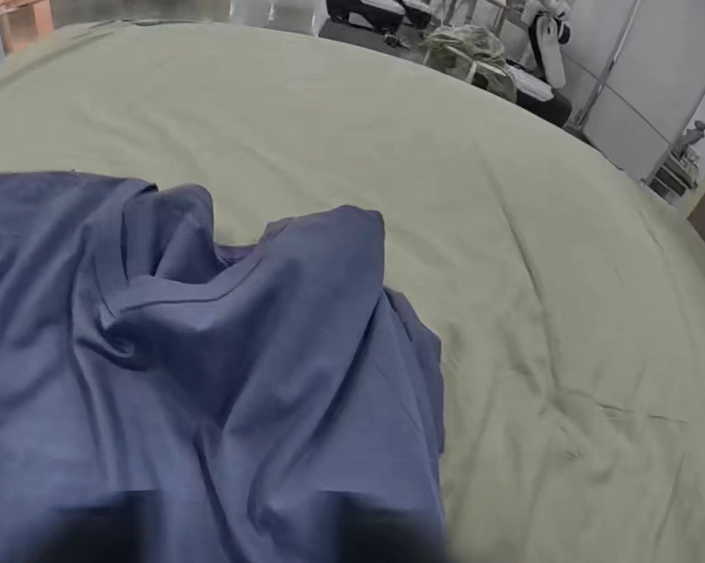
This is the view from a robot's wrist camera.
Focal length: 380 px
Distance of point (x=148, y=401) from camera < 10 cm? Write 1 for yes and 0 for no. 0
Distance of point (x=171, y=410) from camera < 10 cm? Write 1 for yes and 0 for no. 0
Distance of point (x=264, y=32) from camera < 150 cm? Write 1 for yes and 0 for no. 1
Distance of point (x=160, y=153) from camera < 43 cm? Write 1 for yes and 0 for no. 1
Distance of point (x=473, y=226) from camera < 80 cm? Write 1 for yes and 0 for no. 1
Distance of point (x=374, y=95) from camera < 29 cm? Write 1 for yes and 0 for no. 0
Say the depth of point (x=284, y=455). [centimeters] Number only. 15.0
